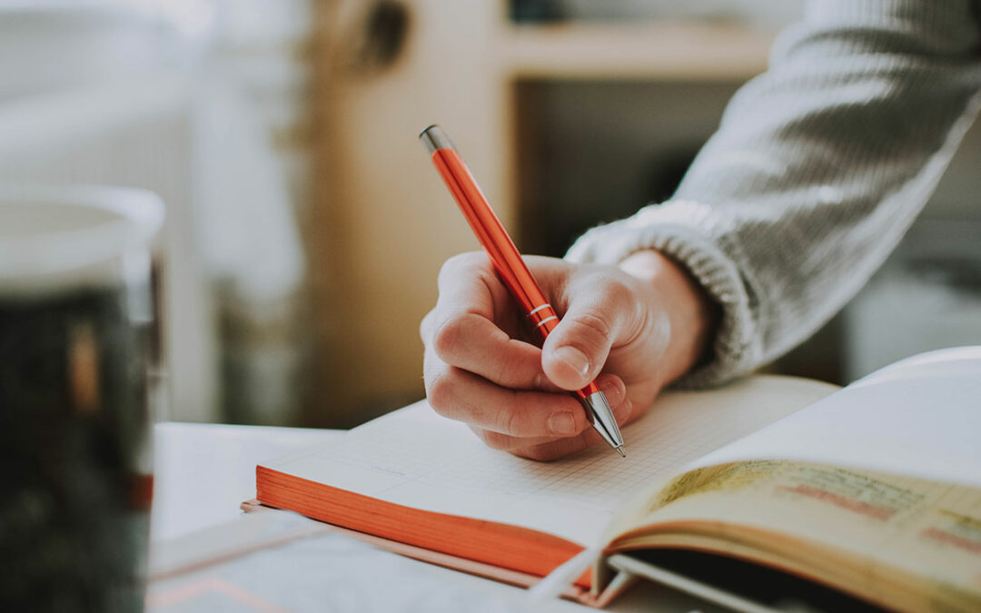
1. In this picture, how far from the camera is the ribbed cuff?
49.6 centimeters
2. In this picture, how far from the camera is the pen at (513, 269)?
42.7 centimeters
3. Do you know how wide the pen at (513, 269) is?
0.8 centimeters
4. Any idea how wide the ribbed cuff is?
6.8 centimeters
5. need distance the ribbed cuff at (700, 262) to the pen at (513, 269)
9.6 centimeters
